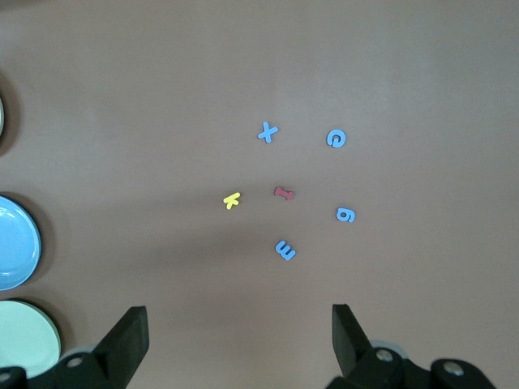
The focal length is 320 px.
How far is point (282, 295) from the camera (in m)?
0.616
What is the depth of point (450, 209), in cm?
56.9
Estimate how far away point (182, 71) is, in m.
0.561
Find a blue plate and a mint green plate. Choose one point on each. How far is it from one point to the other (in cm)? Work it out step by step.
Blue plate: pixel (20, 242), depth ≈ 62.2 cm
Mint green plate: pixel (29, 336), depth ≈ 64.9 cm
Gap across the image ≈ 20.0 cm
Depth gap = 64.9 − 62.2 = 2.7 cm
Distance = √(gap across the image² + depth gap²) = √(20.0² + 2.7²) = 20.2 cm
